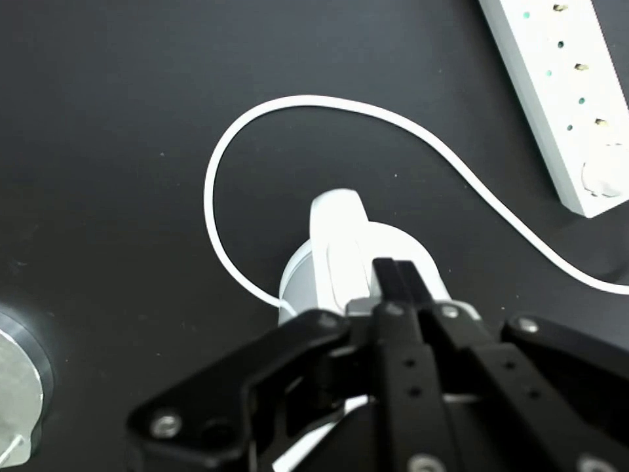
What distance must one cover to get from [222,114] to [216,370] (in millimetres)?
295

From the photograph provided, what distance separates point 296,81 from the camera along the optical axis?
0.358 meters

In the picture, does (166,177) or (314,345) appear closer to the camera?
(314,345)

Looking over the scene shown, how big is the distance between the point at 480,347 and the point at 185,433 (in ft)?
0.208

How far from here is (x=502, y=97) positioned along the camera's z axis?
360 mm

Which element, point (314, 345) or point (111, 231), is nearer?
point (314, 345)

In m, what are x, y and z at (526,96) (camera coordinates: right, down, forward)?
(0.151, -0.100, 0.347)

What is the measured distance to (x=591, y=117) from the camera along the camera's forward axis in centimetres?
34.2

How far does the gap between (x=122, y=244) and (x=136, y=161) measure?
0.072m

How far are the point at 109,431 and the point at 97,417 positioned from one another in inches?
0.74

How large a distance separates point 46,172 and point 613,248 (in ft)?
1.517

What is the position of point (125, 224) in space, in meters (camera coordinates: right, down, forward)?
(-0.156, -0.009, 0.394)

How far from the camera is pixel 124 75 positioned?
0.358 meters

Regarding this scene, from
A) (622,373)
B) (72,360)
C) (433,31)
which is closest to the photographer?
(622,373)

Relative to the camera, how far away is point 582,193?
0.344 meters

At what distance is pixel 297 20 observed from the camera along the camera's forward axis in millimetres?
345

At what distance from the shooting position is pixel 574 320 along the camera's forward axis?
0.417 m

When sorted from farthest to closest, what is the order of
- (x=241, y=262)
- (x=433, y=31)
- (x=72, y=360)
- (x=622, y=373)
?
(x=72, y=360), (x=241, y=262), (x=433, y=31), (x=622, y=373)

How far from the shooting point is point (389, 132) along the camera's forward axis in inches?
14.52

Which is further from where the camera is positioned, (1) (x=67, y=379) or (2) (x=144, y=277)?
(1) (x=67, y=379)

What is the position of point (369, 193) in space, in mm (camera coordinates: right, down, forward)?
(44, -34, 384)

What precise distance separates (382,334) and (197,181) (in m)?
0.295

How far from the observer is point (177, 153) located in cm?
37.5
